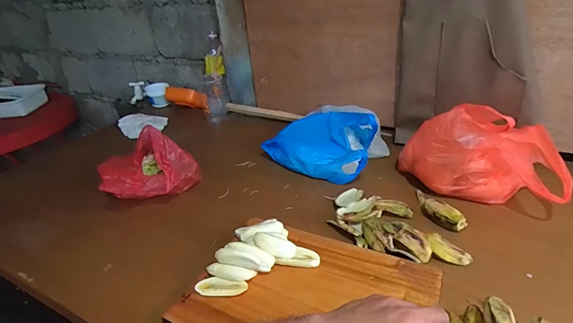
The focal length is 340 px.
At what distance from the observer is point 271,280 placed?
53.9 cm

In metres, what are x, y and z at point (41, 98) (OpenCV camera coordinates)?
(-1.459, -0.375, 2.005)

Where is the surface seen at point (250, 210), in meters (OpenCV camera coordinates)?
(-0.091, 0.123, 0.844)

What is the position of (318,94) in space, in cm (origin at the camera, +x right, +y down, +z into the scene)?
(9.6, -20.6, 102.8)

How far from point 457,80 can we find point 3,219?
1.34m

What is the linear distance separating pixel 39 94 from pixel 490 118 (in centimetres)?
232.0

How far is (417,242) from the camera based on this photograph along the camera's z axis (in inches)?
22.31

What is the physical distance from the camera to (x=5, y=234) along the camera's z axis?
1.03 meters

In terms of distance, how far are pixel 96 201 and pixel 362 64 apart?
102.6 centimetres

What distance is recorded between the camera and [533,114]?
0.79 meters

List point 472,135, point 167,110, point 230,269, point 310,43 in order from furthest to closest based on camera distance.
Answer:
point 167,110, point 310,43, point 472,135, point 230,269

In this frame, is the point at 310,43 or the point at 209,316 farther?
the point at 310,43

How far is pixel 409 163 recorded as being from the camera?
76.8 cm

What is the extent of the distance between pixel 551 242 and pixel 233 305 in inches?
22.20

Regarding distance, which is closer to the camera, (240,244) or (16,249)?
(240,244)

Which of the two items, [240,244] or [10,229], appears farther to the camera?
[10,229]

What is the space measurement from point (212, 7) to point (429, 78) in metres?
0.84

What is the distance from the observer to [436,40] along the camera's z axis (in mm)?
781

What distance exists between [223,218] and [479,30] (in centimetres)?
72.2

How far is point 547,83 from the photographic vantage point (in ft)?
2.47

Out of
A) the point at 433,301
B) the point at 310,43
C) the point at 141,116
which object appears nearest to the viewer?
the point at 433,301

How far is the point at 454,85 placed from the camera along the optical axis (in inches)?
31.83

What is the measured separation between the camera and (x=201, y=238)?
0.84m
